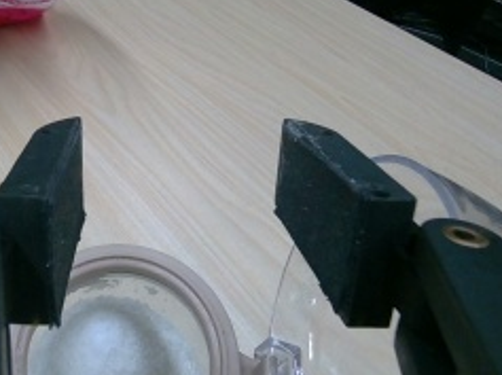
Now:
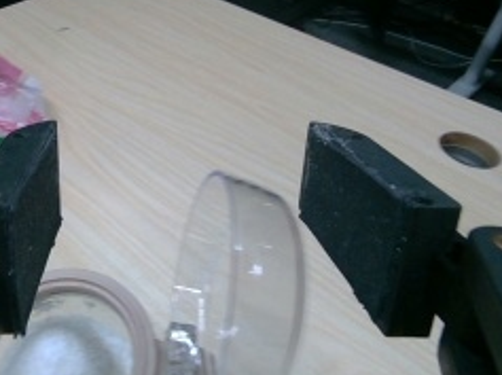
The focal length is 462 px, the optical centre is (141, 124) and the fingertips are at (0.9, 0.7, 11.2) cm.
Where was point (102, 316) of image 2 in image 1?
[162, 305]
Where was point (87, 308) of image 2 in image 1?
[144, 292]
